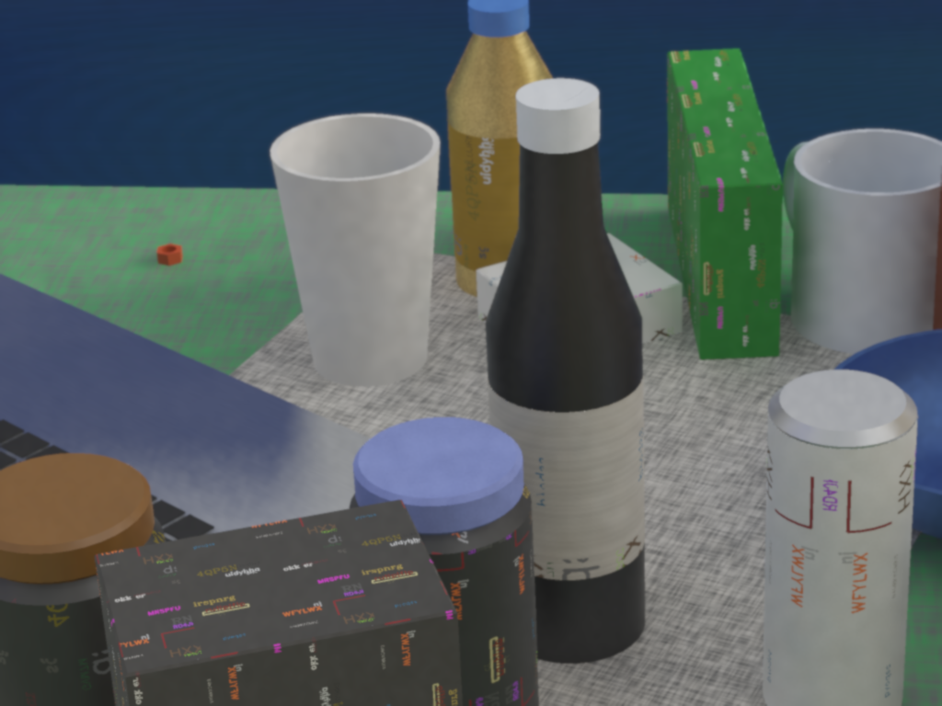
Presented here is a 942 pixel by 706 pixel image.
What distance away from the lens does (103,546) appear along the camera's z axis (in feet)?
2.50

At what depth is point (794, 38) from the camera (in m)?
1.46

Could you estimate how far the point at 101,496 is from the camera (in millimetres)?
781

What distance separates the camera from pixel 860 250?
1.13 meters

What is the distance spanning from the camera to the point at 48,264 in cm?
128.9

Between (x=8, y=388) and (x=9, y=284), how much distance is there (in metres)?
0.12

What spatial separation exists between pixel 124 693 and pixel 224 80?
889 mm

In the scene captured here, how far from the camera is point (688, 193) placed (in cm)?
117.9

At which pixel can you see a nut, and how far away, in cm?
(169, 255), 127.8 cm

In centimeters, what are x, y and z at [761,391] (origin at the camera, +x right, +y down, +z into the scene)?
(13.9, 1.8, 112.9)

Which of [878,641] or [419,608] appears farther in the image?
[878,641]

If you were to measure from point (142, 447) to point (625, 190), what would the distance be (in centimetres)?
52.8

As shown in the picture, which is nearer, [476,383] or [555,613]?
[555,613]

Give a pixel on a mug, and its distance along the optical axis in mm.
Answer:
(863, 235), 1127 mm

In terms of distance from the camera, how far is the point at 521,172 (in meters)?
0.87

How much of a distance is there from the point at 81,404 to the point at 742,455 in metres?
0.31

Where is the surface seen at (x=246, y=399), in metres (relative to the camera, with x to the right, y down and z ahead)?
(-0.106, 0.022, 1.119)

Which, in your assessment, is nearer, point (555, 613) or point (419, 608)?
point (419, 608)

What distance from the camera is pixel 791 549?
2.809 feet
